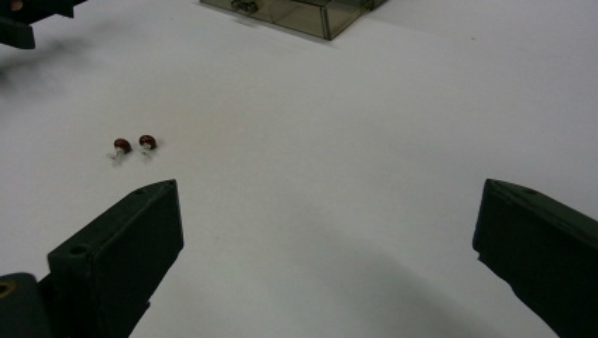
Operator: What is the true 3D distance from the spot at column 370, row 16 to the spot at column 315, row 83?
A) 4 cm
B) 11 cm
C) 7 cm
D) 19 cm
Robot: B
Operator: Say the depth of the spot at column 315, row 83.
A) 24 cm
B) 40 cm
Robot: A
Operator: What's the length of the vector from the spot at column 471, row 114 to the spot at column 502, row 234?
A) 13 cm
B) 9 cm
Robot: A
Operator: please estimate depth for the spot at column 502, row 234
A) 11 cm
B) 8 cm
Robot: B
Operator: Could you estimate how far the spot at column 57, row 193 is from the camera?
A) 36 cm
B) 21 cm
Robot: B
Operator: How much more remote from the camera is the spot at column 437, row 72 than the spot at column 339, row 202?
A) 6 cm
B) 12 cm
Robot: A
